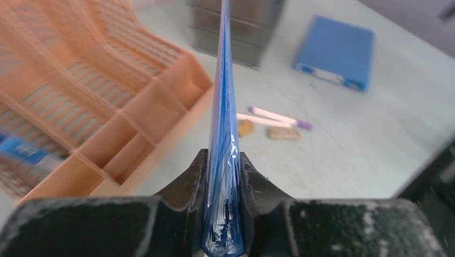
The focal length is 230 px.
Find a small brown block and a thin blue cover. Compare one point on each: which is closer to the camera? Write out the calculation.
Small brown block: pixel (277, 133), depth ≈ 42.6 cm
Thin blue cover: pixel (335, 52), depth ≈ 53.9 cm
Compare the depths: 42.6 < 53.9
Closer: small brown block
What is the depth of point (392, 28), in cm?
61.7
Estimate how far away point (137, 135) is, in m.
0.356
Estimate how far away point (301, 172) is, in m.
0.400
